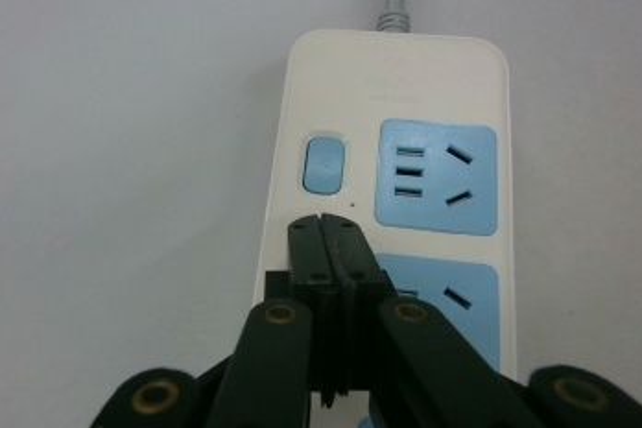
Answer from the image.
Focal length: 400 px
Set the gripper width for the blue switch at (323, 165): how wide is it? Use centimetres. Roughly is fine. 1
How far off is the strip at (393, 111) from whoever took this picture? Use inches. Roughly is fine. 5
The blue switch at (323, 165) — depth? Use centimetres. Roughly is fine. 12
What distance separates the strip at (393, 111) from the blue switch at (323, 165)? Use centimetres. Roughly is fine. 3
